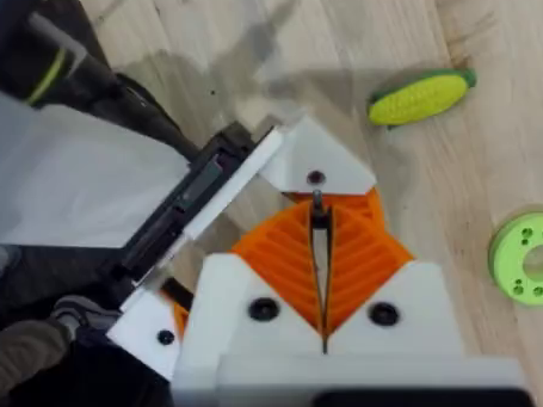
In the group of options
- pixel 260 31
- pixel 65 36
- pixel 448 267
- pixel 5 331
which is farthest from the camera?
pixel 5 331

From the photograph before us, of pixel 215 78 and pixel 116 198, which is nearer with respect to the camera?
pixel 116 198

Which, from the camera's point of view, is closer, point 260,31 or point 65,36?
point 65,36

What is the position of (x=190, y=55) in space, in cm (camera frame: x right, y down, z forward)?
(-7.2, -13.3, 39.8)

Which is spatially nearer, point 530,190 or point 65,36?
point 65,36

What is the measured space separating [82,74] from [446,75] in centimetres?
27.0

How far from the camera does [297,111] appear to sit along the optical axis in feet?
1.306

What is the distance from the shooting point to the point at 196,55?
0.398 meters

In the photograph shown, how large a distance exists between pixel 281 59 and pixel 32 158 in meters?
0.273

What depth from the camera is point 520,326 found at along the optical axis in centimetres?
42.3

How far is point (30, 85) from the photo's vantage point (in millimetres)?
126

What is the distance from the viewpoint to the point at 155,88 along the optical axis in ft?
1.346

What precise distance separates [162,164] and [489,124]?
1.000 ft

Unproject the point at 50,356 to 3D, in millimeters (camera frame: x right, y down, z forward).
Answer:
(-632, 441, 1326)

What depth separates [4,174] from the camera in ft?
0.504

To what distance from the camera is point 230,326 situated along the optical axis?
13.3 centimetres

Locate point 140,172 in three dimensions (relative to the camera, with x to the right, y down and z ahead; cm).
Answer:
(-5.8, -1.4, 20.2)

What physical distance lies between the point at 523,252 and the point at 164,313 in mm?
320

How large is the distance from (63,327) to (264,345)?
1.434 metres

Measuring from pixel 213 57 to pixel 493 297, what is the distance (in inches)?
13.99

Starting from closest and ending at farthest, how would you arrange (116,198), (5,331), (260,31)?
(116,198)
(260,31)
(5,331)

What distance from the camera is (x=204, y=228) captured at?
0.745ft

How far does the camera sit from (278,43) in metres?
0.386
